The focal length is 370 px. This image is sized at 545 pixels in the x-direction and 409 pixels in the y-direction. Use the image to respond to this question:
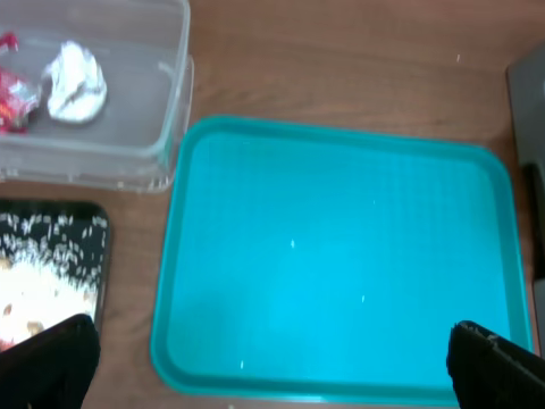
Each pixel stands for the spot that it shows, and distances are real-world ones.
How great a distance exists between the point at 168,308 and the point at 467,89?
487mm

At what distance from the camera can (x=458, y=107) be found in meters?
0.504

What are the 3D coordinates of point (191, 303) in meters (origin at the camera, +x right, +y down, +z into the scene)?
(-0.086, 0.105, 0.390)

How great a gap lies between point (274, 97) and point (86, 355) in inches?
16.83

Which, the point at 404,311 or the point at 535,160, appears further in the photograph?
the point at 535,160

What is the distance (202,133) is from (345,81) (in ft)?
0.679

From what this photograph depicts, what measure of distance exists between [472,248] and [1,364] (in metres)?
0.477

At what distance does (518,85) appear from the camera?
19.98 inches

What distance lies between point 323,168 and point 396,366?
23.7 cm

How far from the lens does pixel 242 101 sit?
47.0 centimetres

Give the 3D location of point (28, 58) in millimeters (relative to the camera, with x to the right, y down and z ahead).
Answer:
(-298, -178, 448)

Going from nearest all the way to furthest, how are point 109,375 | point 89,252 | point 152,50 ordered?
point 109,375 < point 89,252 < point 152,50

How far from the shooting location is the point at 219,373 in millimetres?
373

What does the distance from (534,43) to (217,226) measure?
55.2 cm

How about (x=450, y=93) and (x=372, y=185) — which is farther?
(x=450, y=93)

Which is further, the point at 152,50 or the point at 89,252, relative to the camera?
the point at 152,50

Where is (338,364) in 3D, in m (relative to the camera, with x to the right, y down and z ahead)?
(0.070, 0.169, 0.388)

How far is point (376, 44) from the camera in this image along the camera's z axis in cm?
52.0

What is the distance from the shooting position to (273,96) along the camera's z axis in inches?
18.80

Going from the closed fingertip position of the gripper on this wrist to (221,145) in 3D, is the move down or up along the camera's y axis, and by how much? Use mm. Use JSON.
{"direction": "up", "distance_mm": 104}

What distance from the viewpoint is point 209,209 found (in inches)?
16.55

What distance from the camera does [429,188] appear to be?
0.460m

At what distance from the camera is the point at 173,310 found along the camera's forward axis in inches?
15.15

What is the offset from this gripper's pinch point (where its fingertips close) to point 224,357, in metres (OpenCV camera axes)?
(-0.049, 0.123, 0.283)

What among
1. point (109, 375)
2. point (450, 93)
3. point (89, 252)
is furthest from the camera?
point (450, 93)

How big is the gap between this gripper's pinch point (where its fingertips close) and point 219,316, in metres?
0.310

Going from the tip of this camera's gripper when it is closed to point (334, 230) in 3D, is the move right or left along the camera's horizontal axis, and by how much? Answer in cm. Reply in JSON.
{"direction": "right", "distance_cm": 7.2}
